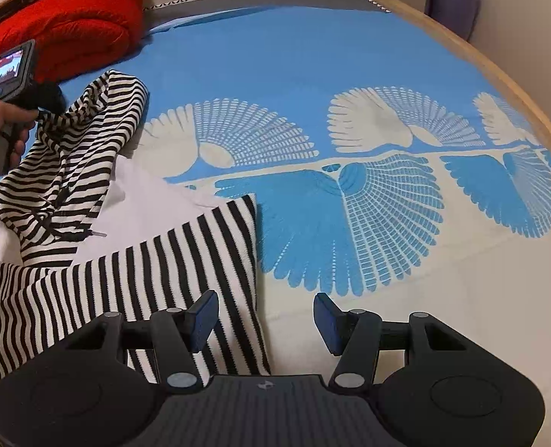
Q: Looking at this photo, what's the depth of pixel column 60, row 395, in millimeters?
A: 40 mm
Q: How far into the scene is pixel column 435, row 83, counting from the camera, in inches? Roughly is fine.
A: 18 in
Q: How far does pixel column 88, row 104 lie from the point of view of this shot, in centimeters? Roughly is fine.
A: 39 cm
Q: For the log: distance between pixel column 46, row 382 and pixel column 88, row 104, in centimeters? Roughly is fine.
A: 50 cm
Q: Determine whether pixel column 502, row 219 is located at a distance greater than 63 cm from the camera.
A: No
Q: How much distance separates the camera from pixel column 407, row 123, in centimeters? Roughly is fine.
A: 38 cm
